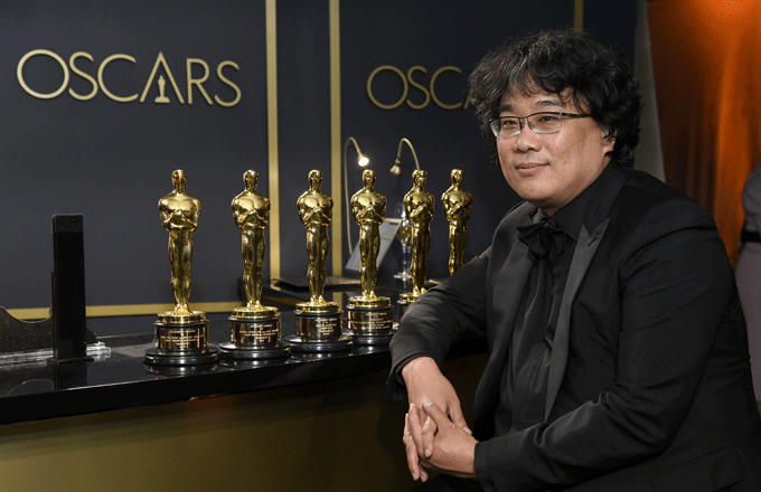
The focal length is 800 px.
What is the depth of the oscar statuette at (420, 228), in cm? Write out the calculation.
Endpoints: (420, 169), (416, 299)
Actual size ≈ 34.1 cm
Size in pixels = √((420 - 416)² + (299 - 169)²) = 130 px
Depth = focal length · actual size / size in pixels = 800 · 34.1 / 130 = 209.8 cm
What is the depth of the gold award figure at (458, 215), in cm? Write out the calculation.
Endpoints: (453, 168), (463, 265)
Actual size ≈ 26.7 cm
Size in pixels = √((463 - 453)² + (265 - 168)²) = 98 px
Depth = focal length · actual size / size in pixels = 800 · 26.7 / 98 = 218.0 cm
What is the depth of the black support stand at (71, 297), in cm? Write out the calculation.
Endpoints: (66, 214), (70, 361)
Actual size ≈ 31.5 cm
Size in pixels = √((70 - 66)² + (361 - 214)²) = 147 px
Depth = focal length · actual size / size in pixels = 800 · 31.5 / 147 = 171.4 cm
